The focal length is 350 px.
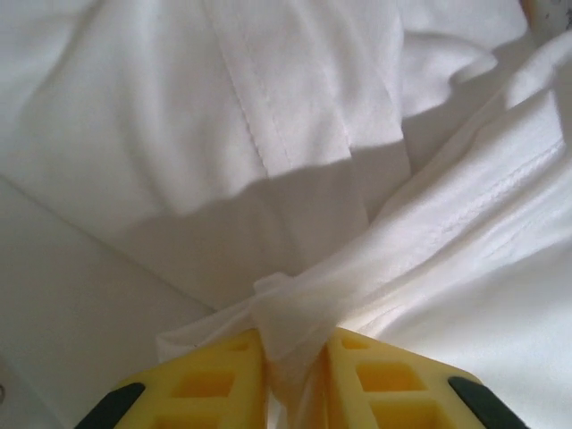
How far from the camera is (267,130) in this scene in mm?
115

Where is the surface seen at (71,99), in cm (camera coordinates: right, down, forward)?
(-6.1, -3.2, 9.6)

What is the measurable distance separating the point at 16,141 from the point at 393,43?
0.429 feet

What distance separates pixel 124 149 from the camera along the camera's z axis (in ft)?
0.331

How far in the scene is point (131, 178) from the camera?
102mm

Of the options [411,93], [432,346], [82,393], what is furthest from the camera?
[411,93]

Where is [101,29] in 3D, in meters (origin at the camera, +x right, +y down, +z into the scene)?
(-0.054, -0.053, 0.099)

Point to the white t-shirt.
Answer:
(295, 313)

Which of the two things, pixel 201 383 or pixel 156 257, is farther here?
pixel 156 257

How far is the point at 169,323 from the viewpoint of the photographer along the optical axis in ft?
0.340

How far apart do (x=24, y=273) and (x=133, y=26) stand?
7.7 centimetres

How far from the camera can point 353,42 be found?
0.128m

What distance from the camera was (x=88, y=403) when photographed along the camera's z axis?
0.313 ft

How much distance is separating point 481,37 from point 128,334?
0.186 metres

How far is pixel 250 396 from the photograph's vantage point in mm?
61

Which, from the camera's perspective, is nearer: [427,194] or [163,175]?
[163,175]

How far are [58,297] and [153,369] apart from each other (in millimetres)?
44

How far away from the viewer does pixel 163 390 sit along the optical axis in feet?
0.204
